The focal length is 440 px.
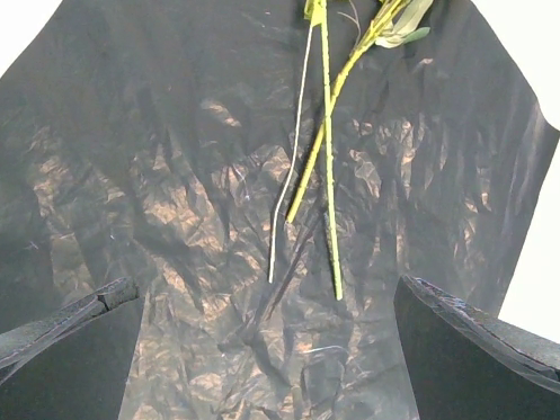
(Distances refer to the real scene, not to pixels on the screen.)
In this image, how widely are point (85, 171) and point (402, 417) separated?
368 millimetres

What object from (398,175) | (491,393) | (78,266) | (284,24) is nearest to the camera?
(491,393)

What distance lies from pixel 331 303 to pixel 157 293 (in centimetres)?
15.8

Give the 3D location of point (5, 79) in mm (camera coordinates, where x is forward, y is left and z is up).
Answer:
(291, 181, 86)

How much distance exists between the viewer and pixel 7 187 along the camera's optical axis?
288 millimetres

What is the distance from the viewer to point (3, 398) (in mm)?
71

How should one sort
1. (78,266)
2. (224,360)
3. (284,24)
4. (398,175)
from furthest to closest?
(398,175) → (284,24) → (224,360) → (78,266)

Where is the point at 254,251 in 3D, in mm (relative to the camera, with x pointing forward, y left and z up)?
(368, 22, -35)

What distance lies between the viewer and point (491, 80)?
1.660 ft

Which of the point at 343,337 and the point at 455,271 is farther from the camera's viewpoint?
the point at 455,271

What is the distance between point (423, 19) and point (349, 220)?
8.73 inches

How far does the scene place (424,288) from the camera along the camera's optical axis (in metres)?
0.128

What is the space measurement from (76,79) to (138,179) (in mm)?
80

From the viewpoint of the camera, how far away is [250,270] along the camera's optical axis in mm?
365

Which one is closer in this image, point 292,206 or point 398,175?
point 292,206

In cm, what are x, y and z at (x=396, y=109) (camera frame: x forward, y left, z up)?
(44.1, -11.4, 9.8)

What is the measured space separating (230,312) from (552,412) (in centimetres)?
30.5

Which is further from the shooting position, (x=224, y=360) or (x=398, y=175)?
(x=398, y=175)

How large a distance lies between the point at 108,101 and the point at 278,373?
255 mm

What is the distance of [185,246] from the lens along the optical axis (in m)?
0.341

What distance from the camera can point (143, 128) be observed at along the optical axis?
33.1cm

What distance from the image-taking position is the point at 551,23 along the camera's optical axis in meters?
0.566

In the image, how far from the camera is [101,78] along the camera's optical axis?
1.048 feet
